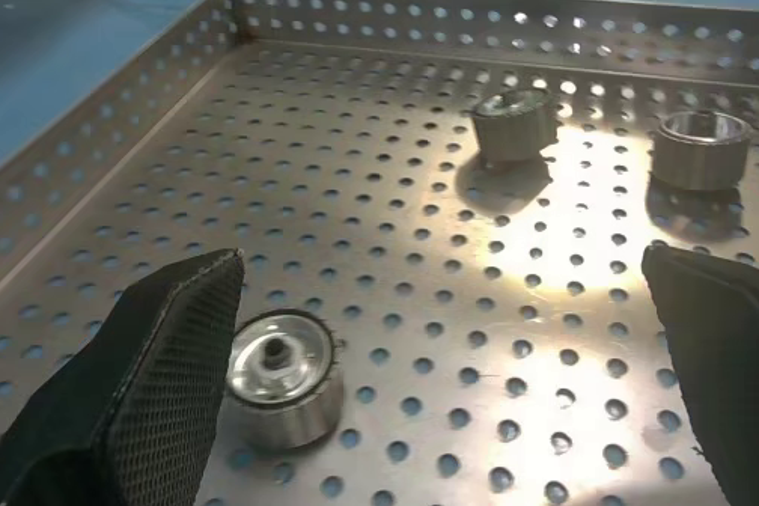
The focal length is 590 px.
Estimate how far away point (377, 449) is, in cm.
17.3
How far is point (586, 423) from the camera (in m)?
0.17
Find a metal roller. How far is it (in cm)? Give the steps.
Location: (699, 145)
Edge pixels: (697, 191), (704, 109)
Apparent size = sqrt((704 - 697)^2 + (191 - 109)^2) = 82 px
Physical size ≈ 3.4 cm
Depth = focal length * physical size / apparent size = 590 * 3.4 / 82 = 24.5 cm
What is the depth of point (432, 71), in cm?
33.6
